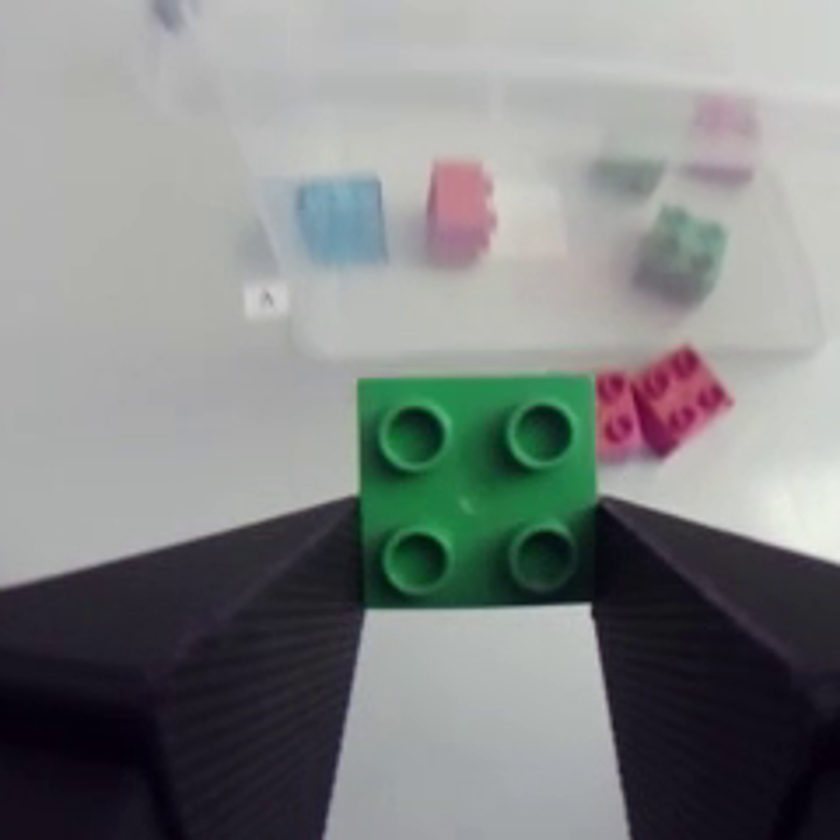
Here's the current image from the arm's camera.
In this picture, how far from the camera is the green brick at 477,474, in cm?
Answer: About 10 cm.
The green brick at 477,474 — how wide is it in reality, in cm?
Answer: About 3 cm.
